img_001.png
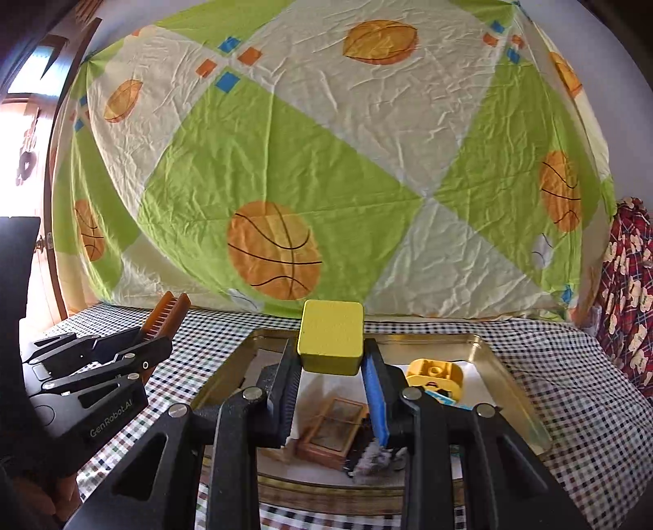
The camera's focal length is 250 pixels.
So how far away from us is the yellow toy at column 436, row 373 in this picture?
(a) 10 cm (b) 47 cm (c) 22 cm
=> (c)
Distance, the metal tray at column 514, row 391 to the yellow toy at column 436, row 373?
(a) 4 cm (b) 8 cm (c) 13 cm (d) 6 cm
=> (b)
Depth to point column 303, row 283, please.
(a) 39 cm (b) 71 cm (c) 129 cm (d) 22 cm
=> (a)
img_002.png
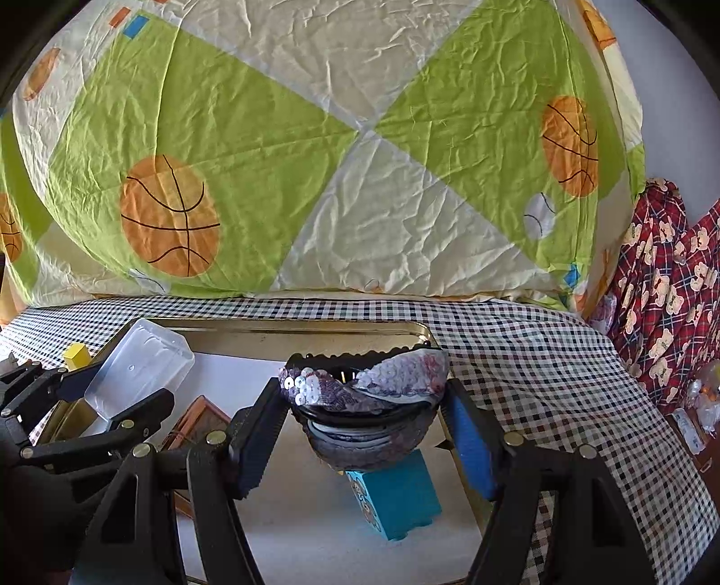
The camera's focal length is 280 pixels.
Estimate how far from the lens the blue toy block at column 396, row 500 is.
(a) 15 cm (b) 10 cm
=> (b)
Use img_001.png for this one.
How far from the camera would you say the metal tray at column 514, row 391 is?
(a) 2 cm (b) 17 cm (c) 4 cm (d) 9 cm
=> (b)
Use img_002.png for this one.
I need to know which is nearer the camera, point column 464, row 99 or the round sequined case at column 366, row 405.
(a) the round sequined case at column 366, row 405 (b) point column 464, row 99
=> (a)
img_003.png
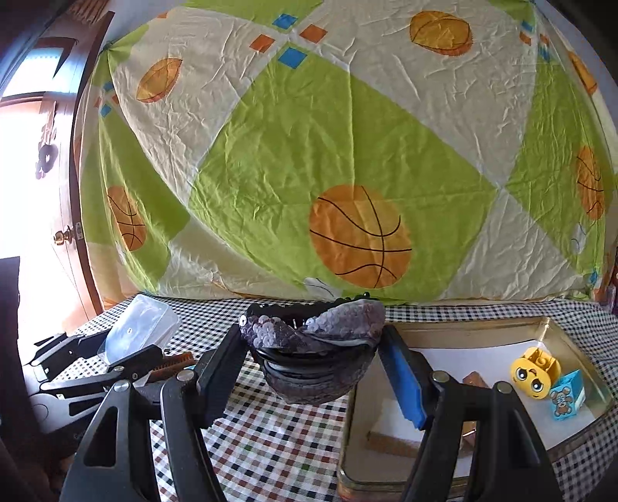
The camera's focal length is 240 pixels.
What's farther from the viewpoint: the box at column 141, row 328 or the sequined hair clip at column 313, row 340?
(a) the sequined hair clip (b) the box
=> (b)
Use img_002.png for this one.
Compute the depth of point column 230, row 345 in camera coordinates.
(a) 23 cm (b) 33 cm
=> (a)
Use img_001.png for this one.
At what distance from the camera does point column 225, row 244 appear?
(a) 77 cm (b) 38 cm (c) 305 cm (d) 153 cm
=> (b)
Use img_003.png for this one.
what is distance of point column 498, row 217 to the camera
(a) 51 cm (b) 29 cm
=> (b)
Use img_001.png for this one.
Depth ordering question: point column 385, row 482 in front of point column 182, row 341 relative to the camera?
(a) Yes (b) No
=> (a)
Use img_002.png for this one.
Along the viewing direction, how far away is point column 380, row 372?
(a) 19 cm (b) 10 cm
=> (b)
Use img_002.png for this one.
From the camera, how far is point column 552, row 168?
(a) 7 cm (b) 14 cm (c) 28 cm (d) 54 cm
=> (c)
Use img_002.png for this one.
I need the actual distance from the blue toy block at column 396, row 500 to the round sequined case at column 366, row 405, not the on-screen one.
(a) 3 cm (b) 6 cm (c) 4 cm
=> (b)
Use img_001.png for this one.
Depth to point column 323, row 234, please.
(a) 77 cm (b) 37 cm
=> (b)
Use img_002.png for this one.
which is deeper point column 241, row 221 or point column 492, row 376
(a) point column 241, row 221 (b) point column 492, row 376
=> (a)
